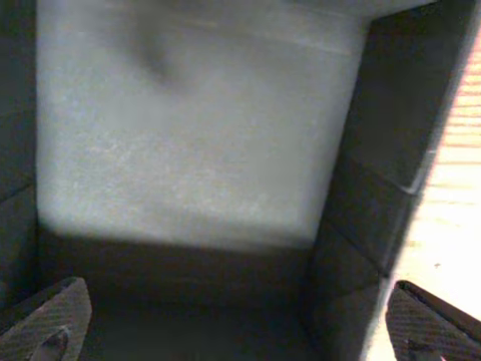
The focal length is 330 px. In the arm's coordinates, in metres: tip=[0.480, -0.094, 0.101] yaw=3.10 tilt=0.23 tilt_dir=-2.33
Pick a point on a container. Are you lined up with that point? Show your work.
Container: at (194, 150)
Going straight down, the gripper lands at: (207, 187)
Gap right in the image: about -0.007 m
Gap up in the image: about 0.023 m
Image right, in the arm's axes = (cos(yaw), sin(yaw)) = (cos(3.10), sin(3.10)) = (-0.999, 0.042)
Image up, in the arm's axes = (-sin(yaw), cos(yaw)) = (-0.042, -0.999)
Move = gap right * image right + gap up * image up = -0.007 * (-0.999, 0.042) + 0.023 * (-0.042, -0.999) = (0.006, -0.023) m
New position = tip + move = (0.480, -0.094) + (0.006, -0.023) = (0.486, -0.117) m
Distance to move = sqrt(0.006^2 + (-0.023)^2) = 0.024 m
Lined up (within 0.02 m)? 0.024 >= 0.02, so no
